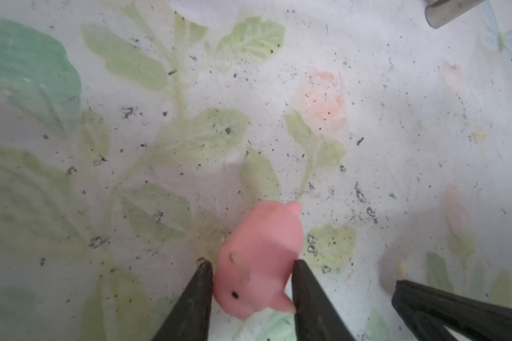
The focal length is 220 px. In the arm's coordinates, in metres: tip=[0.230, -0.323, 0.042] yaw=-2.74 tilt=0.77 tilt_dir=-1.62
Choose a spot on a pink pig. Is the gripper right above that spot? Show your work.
Pink pig: at (260, 250)
Spot straight below the gripper: (252, 276)
Gap right in the image: about 0.001 m
Gap up in the image: about 0.012 m
Image right, in the arm's axes = (cos(yaw), sin(yaw)) = (cos(-2.74), sin(-2.74)) = (-0.920, -0.391)
Image up, in the arm's axes = (-sin(yaw), cos(yaw)) = (0.391, -0.920)
Move = gap right * image right + gap up * image up = 0.001 * (-0.920, -0.391) + 0.012 * (0.391, -0.920) = (0.004, -0.011) m
Target = tip + move = (0.230, -0.323) + (0.004, -0.011) = (0.234, -0.334) m
Distance to move = sqrt(0.004^2 + (-0.011)^2) = 0.012 m
Lined up (within 0.02 m)? 0.012 < 0.02, so yes
